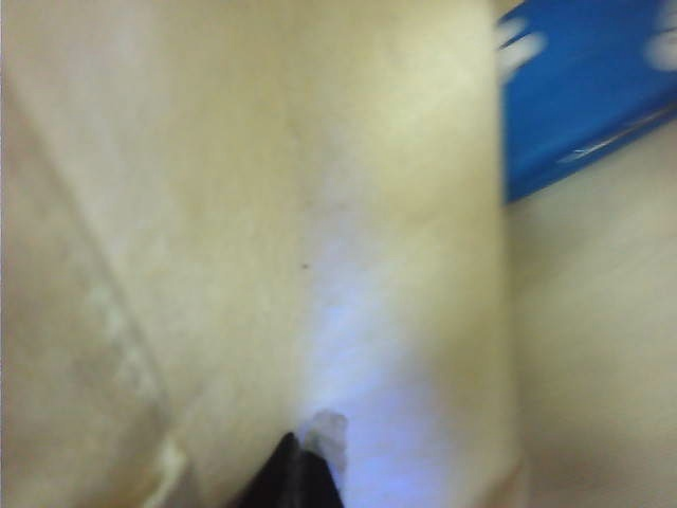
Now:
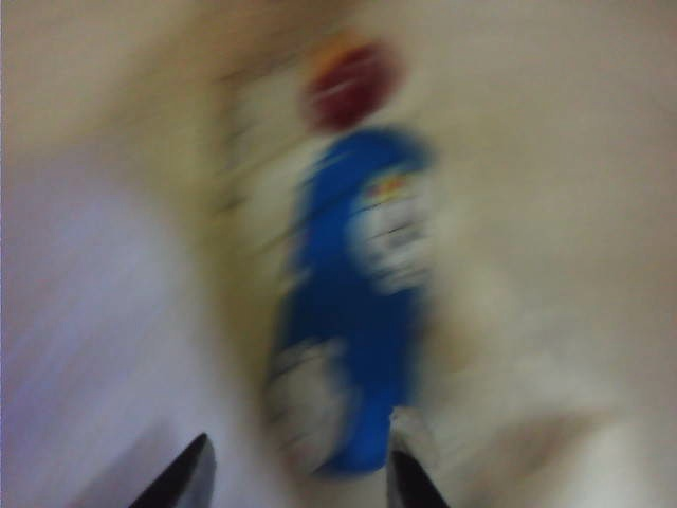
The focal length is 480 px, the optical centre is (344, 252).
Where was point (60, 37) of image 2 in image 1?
out of view
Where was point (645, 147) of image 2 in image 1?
out of view
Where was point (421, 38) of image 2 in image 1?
out of view
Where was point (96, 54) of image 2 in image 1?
out of view
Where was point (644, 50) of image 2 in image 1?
out of view
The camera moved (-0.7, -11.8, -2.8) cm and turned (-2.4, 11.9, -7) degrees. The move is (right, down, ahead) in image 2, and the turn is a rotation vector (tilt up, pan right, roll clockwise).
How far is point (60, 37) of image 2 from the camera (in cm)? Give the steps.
Match in image 1: out of view, so can't triangulate
Depth by eye ≈ 34.7 cm
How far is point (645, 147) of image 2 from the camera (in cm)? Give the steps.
Match in image 1: out of view, so can't triangulate
Depth by eye ≈ 24.9 cm
